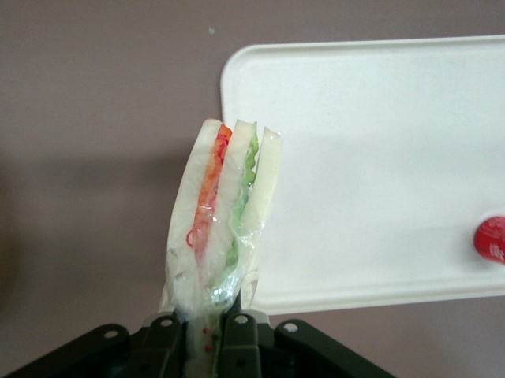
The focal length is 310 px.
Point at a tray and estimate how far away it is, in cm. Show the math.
Pixel: (391, 125)
Endpoints: (362, 42), (372, 305)
Span in the image = √((372 - 362)² + (305 - 42)²) = 263 px
Actual span ≈ 27.6 cm
Depth = focal length × actual span / span in the image = 310 × 27.6 / 263 = 32.5 cm
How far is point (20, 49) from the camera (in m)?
0.271
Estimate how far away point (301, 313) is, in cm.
34.3
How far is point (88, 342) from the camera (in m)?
0.101
